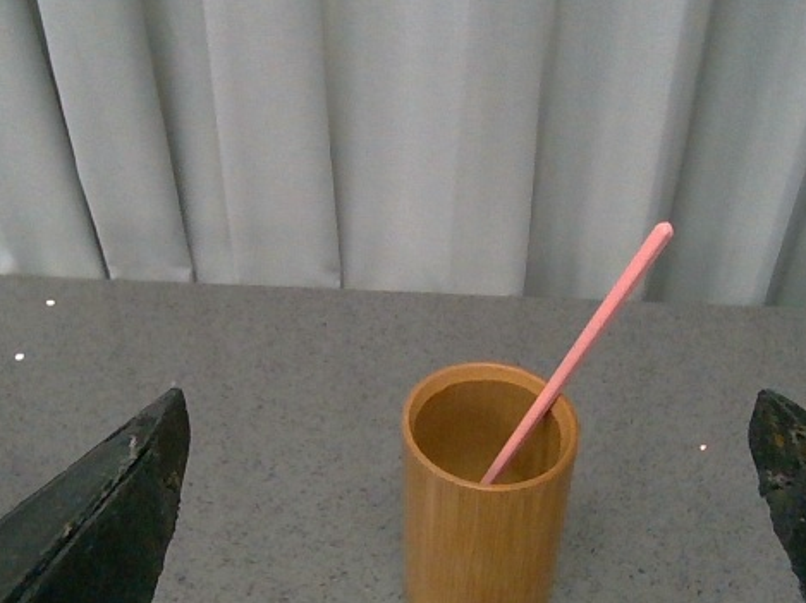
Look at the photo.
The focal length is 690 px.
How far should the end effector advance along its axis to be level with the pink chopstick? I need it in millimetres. 186 mm
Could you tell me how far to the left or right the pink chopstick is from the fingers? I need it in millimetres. right: 104 mm
